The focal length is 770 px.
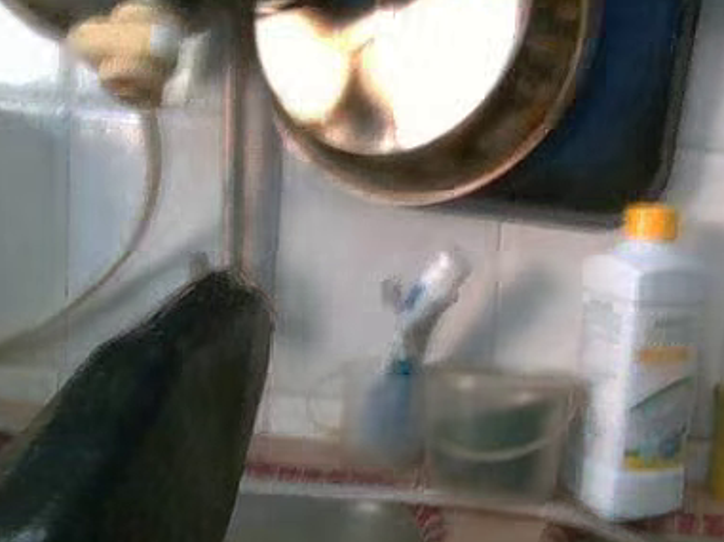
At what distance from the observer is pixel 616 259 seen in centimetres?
54.3

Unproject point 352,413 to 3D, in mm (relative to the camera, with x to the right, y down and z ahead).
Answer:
(-6, 115, 623)

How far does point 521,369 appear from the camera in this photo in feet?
2.118

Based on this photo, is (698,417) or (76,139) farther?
(76,139)

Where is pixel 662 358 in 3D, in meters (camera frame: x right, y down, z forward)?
(0.216, 0.063, 0.529)

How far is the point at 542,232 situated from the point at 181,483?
1.913 ft

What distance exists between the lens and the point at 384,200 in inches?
24.64

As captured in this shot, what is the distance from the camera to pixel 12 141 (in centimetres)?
73.0

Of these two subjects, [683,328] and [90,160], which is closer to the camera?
[683,328]

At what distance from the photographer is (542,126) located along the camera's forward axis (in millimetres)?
549

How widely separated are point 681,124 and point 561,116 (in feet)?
0.386

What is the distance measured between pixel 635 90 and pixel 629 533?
0.325m

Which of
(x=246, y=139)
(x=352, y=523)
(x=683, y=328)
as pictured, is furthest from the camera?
(x=246, y=139)

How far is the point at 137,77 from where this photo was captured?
0.474m

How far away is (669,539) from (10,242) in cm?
61.9

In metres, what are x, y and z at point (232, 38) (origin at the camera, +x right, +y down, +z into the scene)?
(-0.103, -0.189, 0.642)

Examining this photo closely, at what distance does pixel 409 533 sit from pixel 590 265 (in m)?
0.239

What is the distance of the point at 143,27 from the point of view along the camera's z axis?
469 millimetres

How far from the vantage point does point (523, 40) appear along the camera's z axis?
0.517 metres

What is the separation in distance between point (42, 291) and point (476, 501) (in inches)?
17.33

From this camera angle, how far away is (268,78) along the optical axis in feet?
2.007

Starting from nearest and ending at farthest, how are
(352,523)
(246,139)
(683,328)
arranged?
(683,328), (352,523), (246,139)

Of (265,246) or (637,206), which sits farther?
(265,246)
